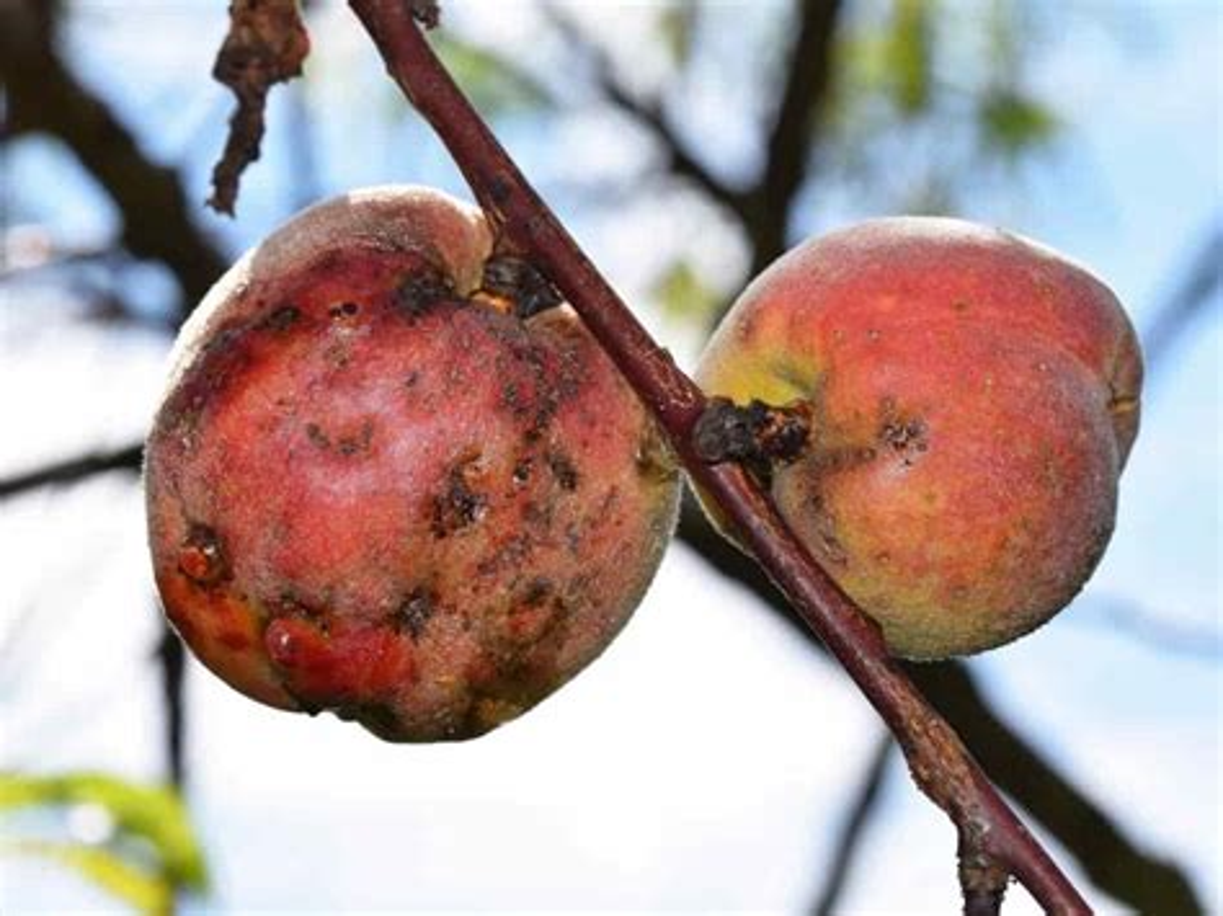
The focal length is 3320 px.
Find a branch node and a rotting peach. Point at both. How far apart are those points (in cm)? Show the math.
Branch node: at (752, 432), depth ≈ 36.8 cm
Rotting peach: at (398, 478), depth ≈ 36.8 cm
Gap in the image plane ≈ 4.0 cm
Depth gap = 36.8 - 36.8 = 0.0 cm
Distance = √(gap in the image plane² + depth gap²) = √(4.0² + 0.0²) = 4.0 cm
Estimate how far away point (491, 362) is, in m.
0.376
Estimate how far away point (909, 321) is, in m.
0.379
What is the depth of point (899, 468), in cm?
37.3
